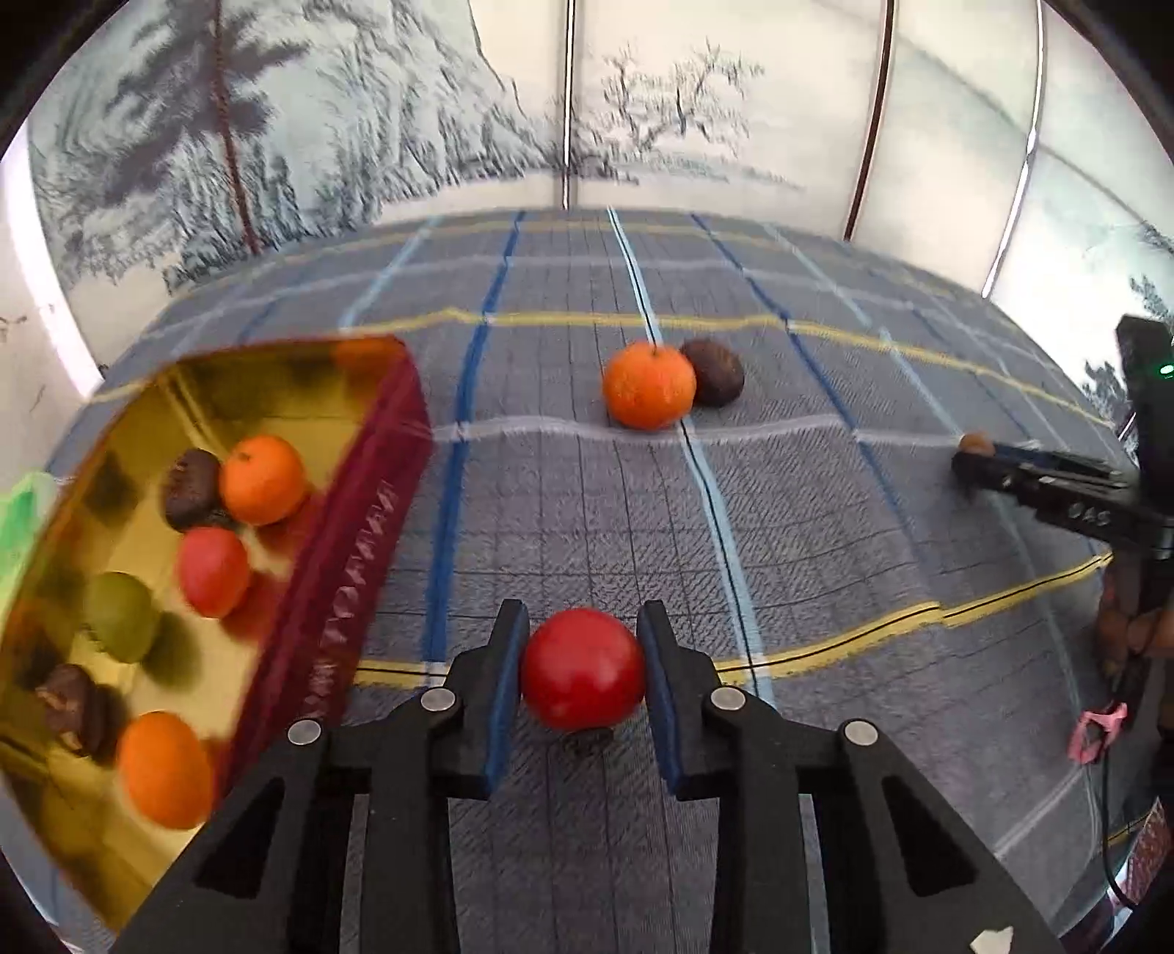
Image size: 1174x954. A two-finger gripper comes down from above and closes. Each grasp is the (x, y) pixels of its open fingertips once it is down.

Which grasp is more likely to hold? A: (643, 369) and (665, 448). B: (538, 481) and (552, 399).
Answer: A

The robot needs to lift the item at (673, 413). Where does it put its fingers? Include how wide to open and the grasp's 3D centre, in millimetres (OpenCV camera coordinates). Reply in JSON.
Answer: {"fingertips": [[584, 401], [705, 412]], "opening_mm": 56, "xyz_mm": [28, -42, 202]}

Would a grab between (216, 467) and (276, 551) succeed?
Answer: No

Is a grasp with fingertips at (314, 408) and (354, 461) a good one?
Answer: No

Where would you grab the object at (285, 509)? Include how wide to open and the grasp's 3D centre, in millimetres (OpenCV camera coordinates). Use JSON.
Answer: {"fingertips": [[222, 542], [327, 457]], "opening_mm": 62, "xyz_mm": [-132, 0, 160]}

